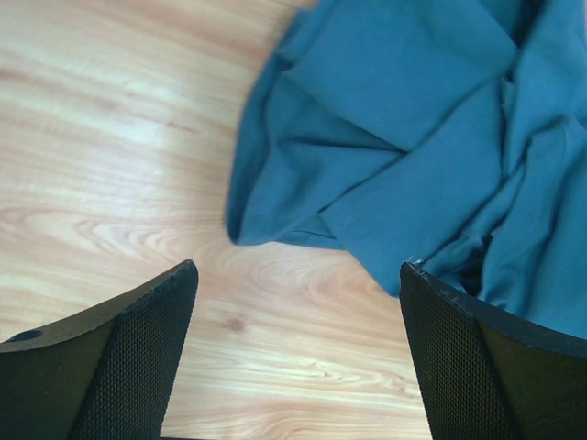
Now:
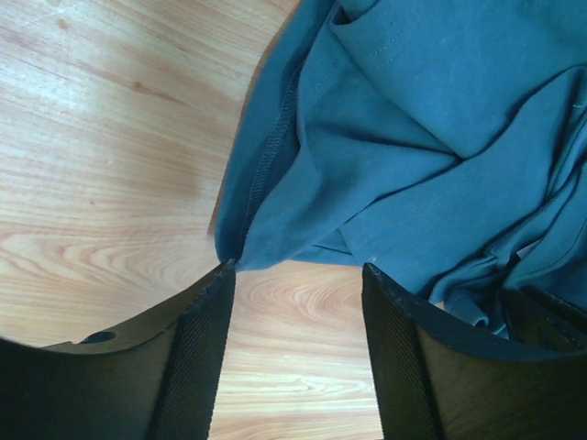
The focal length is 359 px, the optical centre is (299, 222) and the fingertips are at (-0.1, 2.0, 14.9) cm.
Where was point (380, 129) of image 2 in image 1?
[335, 137]
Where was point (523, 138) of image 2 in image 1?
[461, 134]
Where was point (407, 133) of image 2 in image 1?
[355, 137]
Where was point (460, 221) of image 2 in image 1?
[425, 206]
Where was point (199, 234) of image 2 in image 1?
[216, 223]
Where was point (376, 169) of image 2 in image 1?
[336, 165]
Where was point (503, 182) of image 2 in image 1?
[452, 170]
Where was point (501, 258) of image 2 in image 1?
[473, 239]
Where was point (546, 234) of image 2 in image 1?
[508, 214]
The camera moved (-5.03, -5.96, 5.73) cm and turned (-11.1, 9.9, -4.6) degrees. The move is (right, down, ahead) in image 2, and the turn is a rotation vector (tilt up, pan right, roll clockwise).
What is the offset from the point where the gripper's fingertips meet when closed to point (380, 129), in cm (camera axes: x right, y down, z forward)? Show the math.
Same point in image 1: (335, 137)
Lens distortion: small
Corrected for the turn = (335, 137) rotated by (11.1, -9.9, 4.6) degrees = (283, 60)
Parallax in x = 283 - 380 = -97 px
Pixels from centre = 283 - 299 = -16 px
Depth = (focal length · move right - pixels from centre · move ahead) / parallax = (359 · (-5.03) - (-16) · 5.73) / (-97) = (-1805.77 - (-91.68)) / (-97) = -1714.09 / (-97) = 17.7 cm
Right of the camera = (x - centre x) · depth / focal length = (380 - 299) · 17.7 / 359 = 4.0 cm
Down from the camera = (y - centre y) · depth / focal length = (129 - 222) · 17.7 / 359 = -4.6 cm
From the fingertips = (right, down, depth) - fingertips = (4.0, -4.6, 17.7) - (-0.1, 2.0, 14.9) = (4.1, -6.6, 2.8) cm
Between the fingers? no
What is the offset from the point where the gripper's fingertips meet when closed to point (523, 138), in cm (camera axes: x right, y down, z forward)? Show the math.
Same point in image 1: (461, 134)
Lens distortion: small
Corrected for the turn = (461, 134) rotated by (11.1, -9.9, 4.6) degrees = (408, 75)
Parallax in x = 408 - 523 = -115 px
Pixels from centre = 408 - 299 = 109 px
Depth = (focal length · move right - pixels from centre · move ahead) / parallax = (359 · (-5.03) - 109 · 5.73) / (-115) = (-1805.77 - 624.57) / (-115) = -2430.34 / (-115) = 21.1 cm
Right of the camera ≈ 13.3 cm
Down from the camera ≈ -5.0 cm
From the fingertips = (right, down, depth) - fingertips = (13.3, -5.0, 21.1) - (-0.1, 2.0, 14.9) = (13.4, -7.0, 6.2) cm
Between the fingers? no
